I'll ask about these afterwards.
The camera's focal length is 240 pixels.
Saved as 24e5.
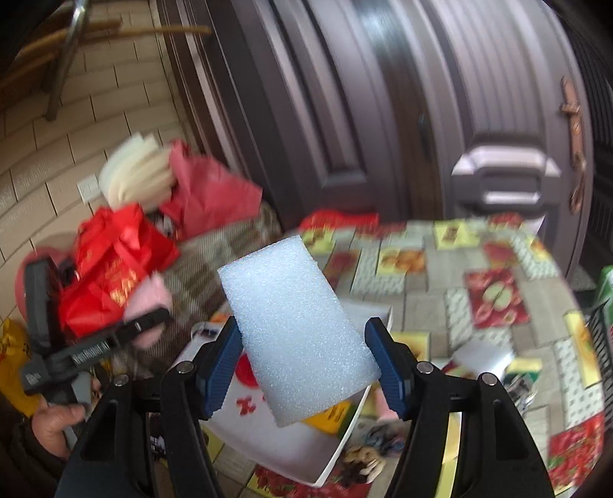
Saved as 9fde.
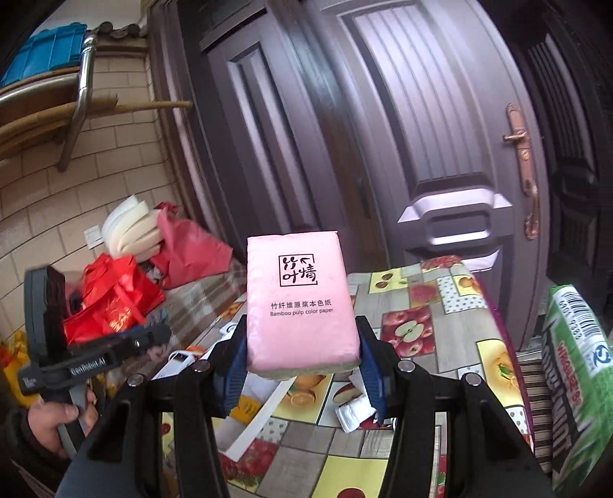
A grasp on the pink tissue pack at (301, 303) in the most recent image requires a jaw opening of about 4.6 cm.
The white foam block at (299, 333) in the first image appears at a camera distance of 9.9 cm.
